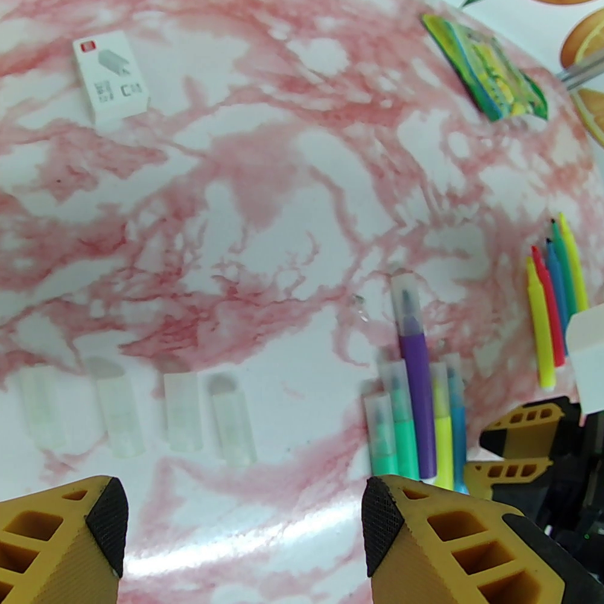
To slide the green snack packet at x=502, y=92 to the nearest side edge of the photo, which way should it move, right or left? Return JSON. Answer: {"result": "right"}
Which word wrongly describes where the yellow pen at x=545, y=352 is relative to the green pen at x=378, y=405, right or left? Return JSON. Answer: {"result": "left"}
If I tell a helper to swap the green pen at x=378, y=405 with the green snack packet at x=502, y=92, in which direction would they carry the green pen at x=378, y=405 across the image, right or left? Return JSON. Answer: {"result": "right"}
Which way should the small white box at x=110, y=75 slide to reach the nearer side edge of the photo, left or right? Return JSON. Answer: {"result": "left"}
